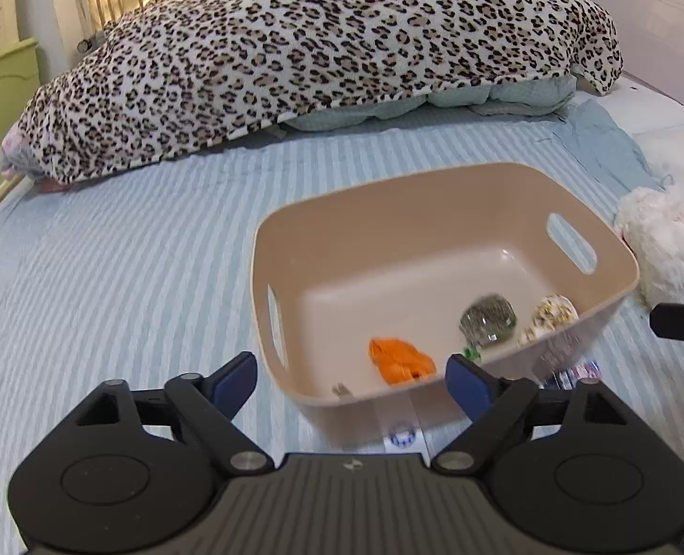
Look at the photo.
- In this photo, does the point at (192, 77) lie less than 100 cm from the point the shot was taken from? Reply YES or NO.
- YES.
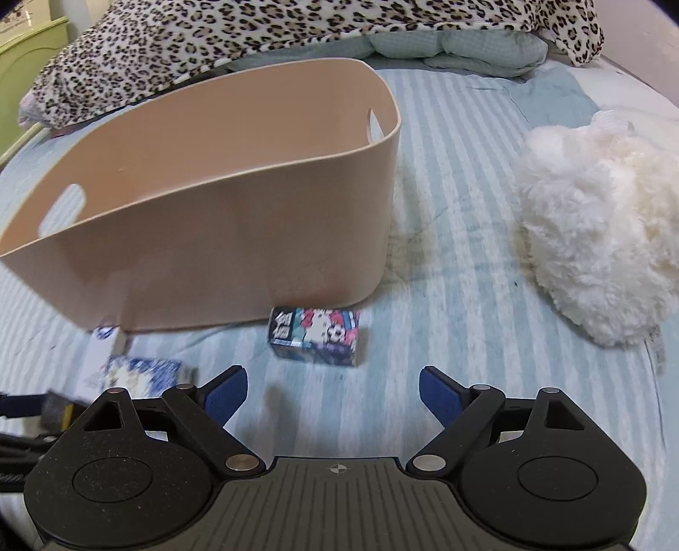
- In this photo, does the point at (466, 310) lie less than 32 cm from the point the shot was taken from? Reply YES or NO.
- YES.
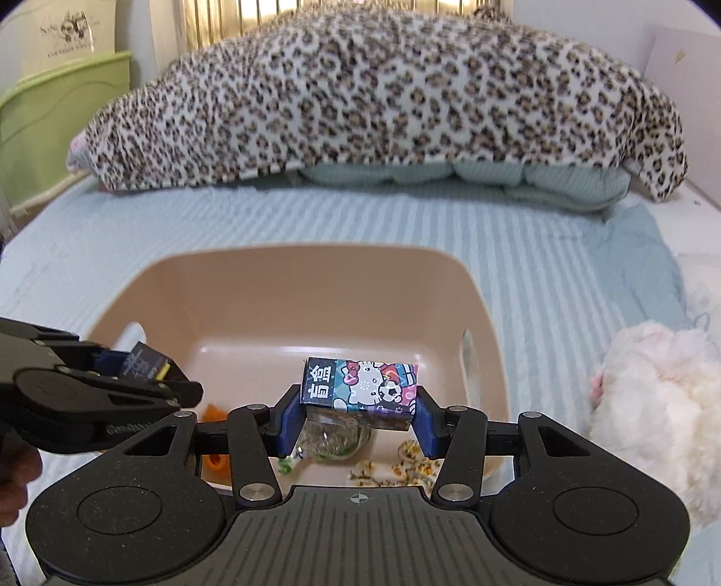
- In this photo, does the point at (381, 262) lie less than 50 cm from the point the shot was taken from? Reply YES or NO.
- YES.
